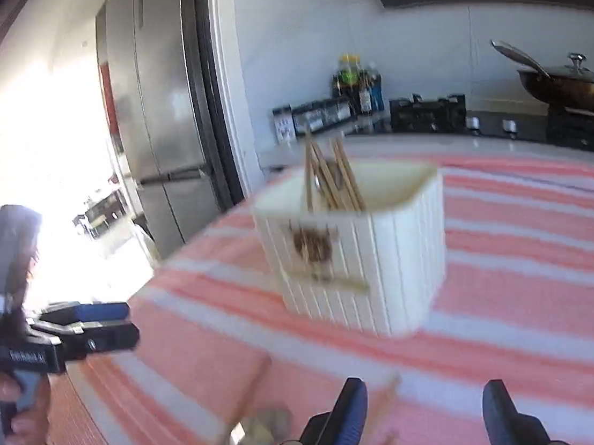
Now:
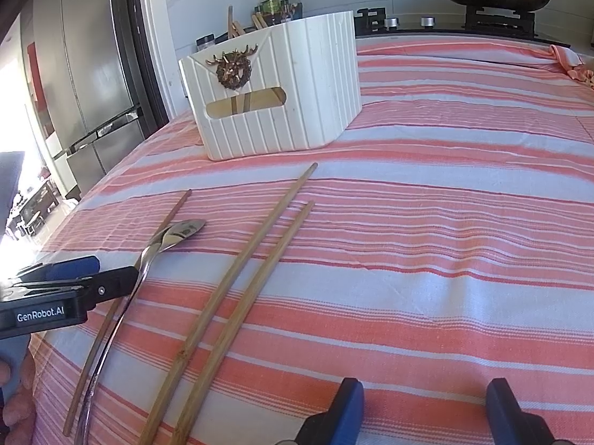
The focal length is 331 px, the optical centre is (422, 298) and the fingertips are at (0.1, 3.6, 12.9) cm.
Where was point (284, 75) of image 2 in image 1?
[369, 269]
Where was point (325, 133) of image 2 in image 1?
[410, 323]
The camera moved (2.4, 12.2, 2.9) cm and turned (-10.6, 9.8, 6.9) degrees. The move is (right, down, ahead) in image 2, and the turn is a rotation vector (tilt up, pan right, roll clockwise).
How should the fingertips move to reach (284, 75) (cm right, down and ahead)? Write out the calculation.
Match in image 1: (369, 269)
Lens distortion: too large to triangulate
Depth by eye ~ 20.6 cm
Right of the camera ~ -11.3 cm
Down from the camera ~ -18.2 cm
From the fingertips = (right, down, depth) - fingertips = (-11.3, -18.2, 20.6) - (0.1, 3.6, 12.9) = (-11.4, -21.8, 7.7) cm
Between the fingers? no
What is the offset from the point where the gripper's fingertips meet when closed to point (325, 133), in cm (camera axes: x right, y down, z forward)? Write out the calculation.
Match in image 1: (410, 323)
Lens distortion: too large to triangulate
Depth by eye ~ 26.2 cm
Right of the camera ~ -8.8 cm
Down from the camera ~ -14.8 cm
From the fingertips = (right, down, depth) - fingertips = (-8.8, -14.8, 26.2) - (0.1, 3.6, 12.9) = (-8.9, -18.4, 13.3) cm
Between the fingers? no
